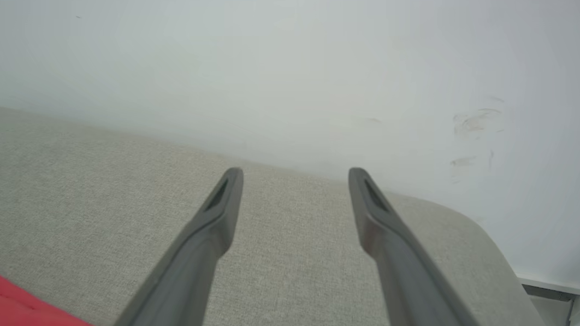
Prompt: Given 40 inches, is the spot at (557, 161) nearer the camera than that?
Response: Yes

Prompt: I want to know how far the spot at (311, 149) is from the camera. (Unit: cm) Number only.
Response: 61.7

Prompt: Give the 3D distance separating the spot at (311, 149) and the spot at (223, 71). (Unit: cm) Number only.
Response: 25.2

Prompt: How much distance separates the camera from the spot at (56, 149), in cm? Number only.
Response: 40.6

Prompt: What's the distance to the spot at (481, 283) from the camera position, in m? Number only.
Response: 0.330

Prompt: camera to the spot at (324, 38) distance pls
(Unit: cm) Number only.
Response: 49.5

